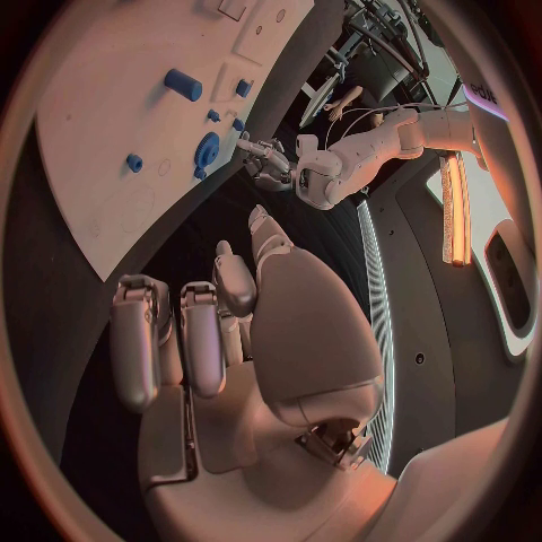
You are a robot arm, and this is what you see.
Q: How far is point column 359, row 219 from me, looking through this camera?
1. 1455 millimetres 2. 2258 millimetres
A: 2. 2258 millimetres
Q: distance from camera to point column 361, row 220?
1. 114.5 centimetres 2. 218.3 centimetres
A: 2. 218.3 centimetres
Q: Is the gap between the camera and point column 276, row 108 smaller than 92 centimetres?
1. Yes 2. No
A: 1. Yes
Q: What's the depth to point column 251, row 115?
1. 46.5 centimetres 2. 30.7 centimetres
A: 2. 30.7 centimetres
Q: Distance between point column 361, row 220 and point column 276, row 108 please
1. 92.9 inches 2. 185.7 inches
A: 1. 92.9 inches
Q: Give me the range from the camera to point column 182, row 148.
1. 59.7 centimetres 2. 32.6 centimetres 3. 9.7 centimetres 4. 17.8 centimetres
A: 4. 17.8 centimetres
